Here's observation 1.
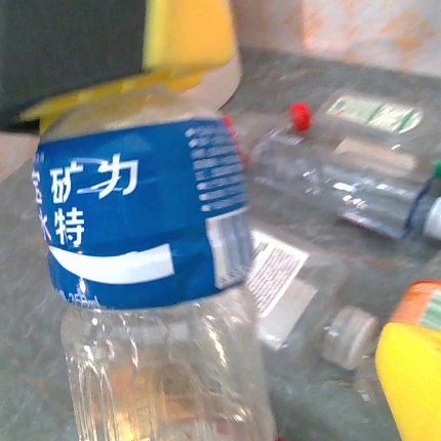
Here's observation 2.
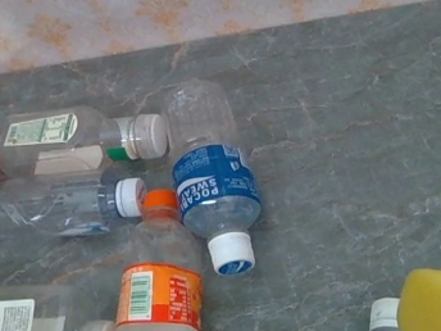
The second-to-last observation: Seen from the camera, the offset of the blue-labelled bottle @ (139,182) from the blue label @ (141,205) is 0.1 cm to the left, 0.6 cm up and 0.0 cm back.
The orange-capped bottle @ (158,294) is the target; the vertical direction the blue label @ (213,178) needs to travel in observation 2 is down.
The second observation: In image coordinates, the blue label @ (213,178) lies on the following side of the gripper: right.
